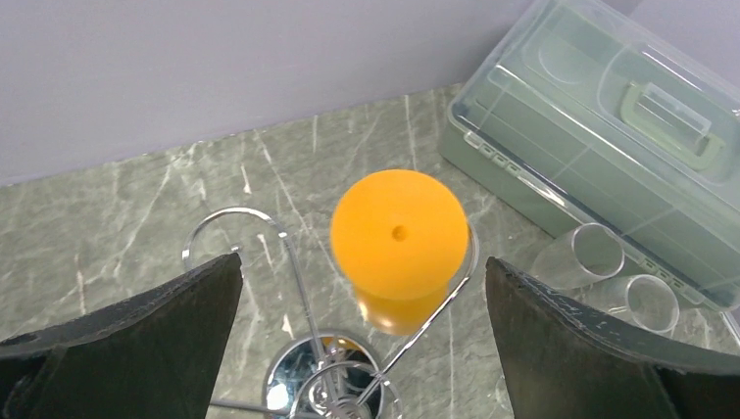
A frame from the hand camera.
In camera coordinates, point (x=576, y=338) has a depth of 0.079 metres.
In camera coordinates, point (x=503, y=16) has a depth of 0.588 metres.
In camera coordinates, point (x=464, y=289) has a depth of 0.577 metres.
In camera coordinates, point (x=129, y=134) has a depth of 0.549 metres.
In camera coordinates, point (x=607, y=344) has a depth of 0.073 metres.
In camera coordinates, point (x=491, y=23) has a depth of 0.598 metres.
The distance between the lens and point (x=526, y=203) is 0.574 metres.
The direct distance between point (x=491, y=23) and point (x=464, y=289) works out to 0.376 metres.
